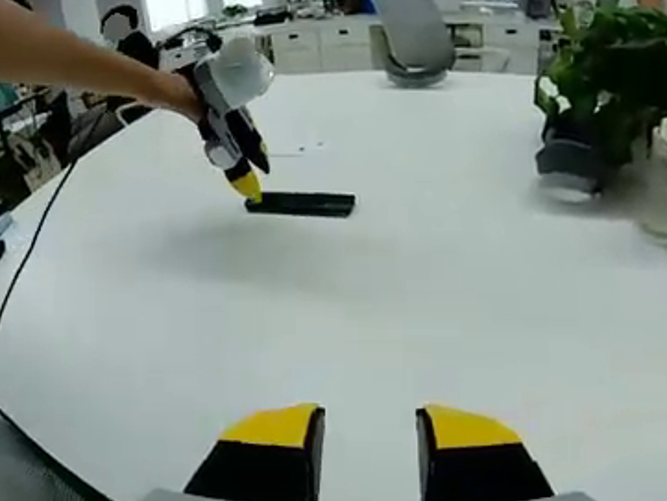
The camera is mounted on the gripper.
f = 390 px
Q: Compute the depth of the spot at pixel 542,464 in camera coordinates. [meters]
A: around 0.213 m
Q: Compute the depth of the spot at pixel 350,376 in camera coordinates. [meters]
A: around 0.304 m
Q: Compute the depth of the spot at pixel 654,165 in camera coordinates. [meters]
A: around 0.338 m
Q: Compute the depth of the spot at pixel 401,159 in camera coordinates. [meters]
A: around 0.588 m
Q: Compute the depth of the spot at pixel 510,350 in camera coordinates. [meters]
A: around 0.296 m
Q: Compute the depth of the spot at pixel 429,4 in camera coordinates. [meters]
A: around 1.492 m
